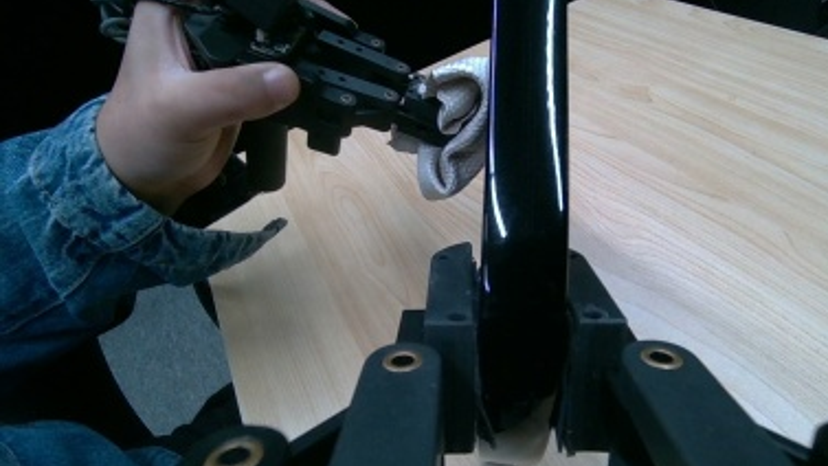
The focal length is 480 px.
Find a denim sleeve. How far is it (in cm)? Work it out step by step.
Position in the image: (91, 247)
Opposite edges: (56, 128), (137, 289)
Span in pixels = √((137 − 56)² + (289 − 128)²) = 180 px
Real span ≈ 9.3 cm
Distance = focal length × real span ÷ span in pixels = 480 × 9.3 ÷ 180 = 24.8 cm
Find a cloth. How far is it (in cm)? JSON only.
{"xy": [451, 165], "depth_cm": 23.8}
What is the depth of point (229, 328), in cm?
34.7
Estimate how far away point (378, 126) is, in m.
0.236
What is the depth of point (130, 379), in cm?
121.0
